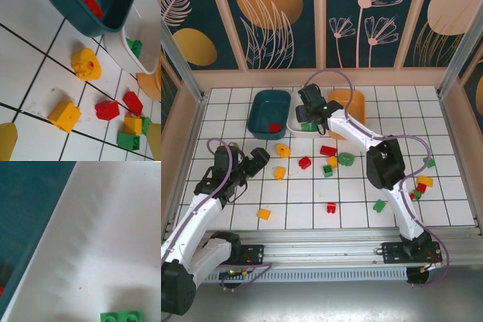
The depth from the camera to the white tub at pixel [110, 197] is 25.0 cm.
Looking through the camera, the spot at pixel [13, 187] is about 29.1 cm away.
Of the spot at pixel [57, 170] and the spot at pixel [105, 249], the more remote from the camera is the spot at pixel [57, 170].
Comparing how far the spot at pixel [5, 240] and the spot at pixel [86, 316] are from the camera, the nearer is the spot at pixel [86, 316].
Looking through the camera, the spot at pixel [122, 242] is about 23.3 cm away.
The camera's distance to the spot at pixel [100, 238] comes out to 24.1 cm.
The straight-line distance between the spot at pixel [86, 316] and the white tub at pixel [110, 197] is 11.7 cm.
